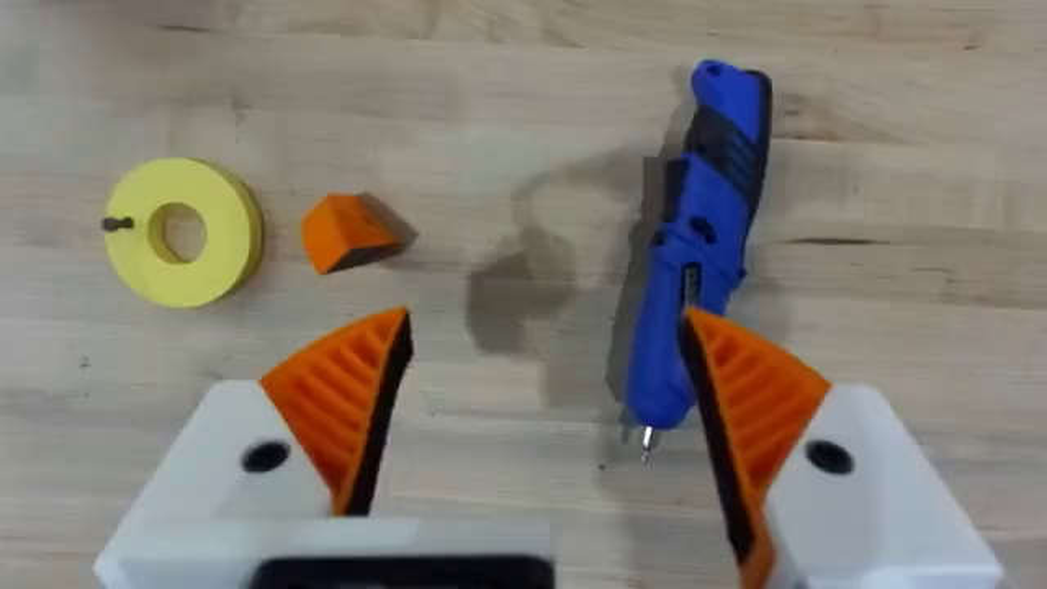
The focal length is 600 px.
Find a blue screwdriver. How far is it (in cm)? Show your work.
Position in the image: (704, 246)
Endpoints: (661, 429), (738, 67)
Size in the image = sqrt((738 - 661)^2 + (429 - 67)^2) = 370 px
True size ≈ 20.0 cm
Distance = focal length * true size / size in the image = 600 * 20.0 / 370 = 32.4 cm
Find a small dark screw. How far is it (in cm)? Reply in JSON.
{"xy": [113, 224], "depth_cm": 34.5}
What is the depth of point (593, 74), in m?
0.351
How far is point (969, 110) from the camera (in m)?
0.347
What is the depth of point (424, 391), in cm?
37.9
